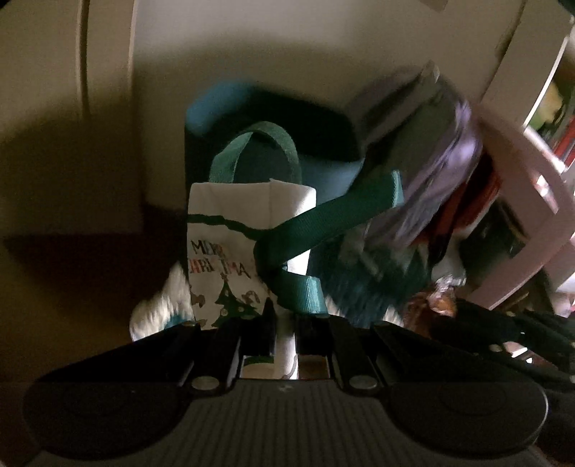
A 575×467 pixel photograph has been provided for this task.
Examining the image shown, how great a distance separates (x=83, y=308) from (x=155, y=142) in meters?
0.559

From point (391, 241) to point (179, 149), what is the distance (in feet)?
2.097

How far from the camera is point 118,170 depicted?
0.669m

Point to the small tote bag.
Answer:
[230,252]

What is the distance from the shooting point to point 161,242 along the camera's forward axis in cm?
87.5

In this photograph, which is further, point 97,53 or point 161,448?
point 97,53

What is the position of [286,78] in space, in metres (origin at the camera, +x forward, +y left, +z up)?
(0.602, 0.005, 0.402)

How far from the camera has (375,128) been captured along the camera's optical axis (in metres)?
0.522

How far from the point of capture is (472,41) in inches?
18.21

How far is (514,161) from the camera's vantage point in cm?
46.2

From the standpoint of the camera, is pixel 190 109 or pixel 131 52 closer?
pixel 190 109

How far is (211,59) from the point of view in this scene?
1.809 feet

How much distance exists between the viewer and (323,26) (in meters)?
0.497

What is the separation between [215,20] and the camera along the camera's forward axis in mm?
473

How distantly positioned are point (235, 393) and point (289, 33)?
0.693 metres

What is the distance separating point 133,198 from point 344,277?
671 mm

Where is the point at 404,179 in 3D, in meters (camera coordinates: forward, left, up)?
(0.473, -0.216, 0.111)

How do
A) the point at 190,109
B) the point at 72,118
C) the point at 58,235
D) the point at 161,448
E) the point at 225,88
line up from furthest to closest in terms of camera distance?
the point at 58,235
the point at 72,118
the point at 225,88
the point at 190,109
the point at 161,448
